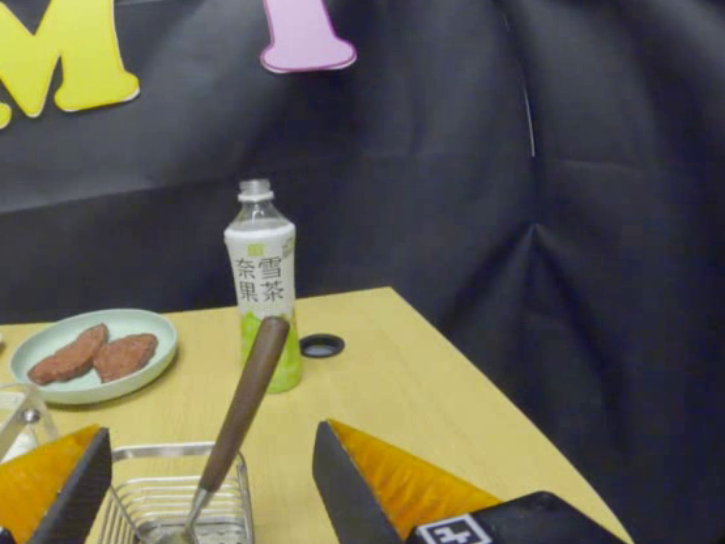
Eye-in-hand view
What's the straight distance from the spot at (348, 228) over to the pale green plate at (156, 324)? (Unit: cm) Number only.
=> 35.8
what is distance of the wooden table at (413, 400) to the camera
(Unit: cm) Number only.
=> 37.1
